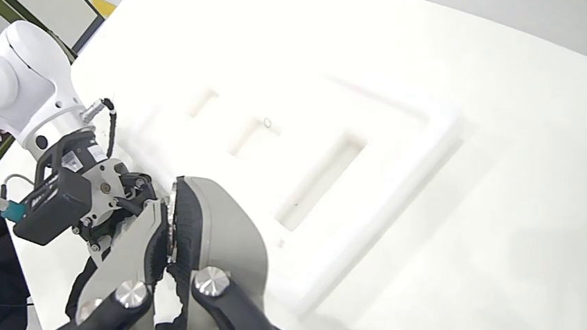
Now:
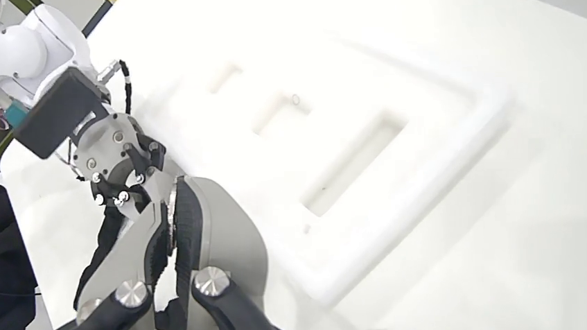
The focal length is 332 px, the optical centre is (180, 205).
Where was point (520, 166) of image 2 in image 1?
[478, 175]
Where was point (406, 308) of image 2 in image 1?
[376, 308]
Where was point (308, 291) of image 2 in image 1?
[284, 300]
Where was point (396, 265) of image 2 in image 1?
[367, 268]
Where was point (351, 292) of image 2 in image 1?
[326, 295]
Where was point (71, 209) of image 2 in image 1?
hidden
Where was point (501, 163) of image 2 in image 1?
[461, 173]
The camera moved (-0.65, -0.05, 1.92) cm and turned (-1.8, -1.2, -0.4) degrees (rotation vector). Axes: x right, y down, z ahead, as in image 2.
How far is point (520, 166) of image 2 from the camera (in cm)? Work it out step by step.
In image 1: (478, 175)
Lens distortion: too large to triangulate
Estimated depth: about 22.2 cm
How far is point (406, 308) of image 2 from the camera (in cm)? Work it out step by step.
In image 1: (376, 308)
Lens distortion: too large to triangulate
Estimated depth: about 24.1 cm
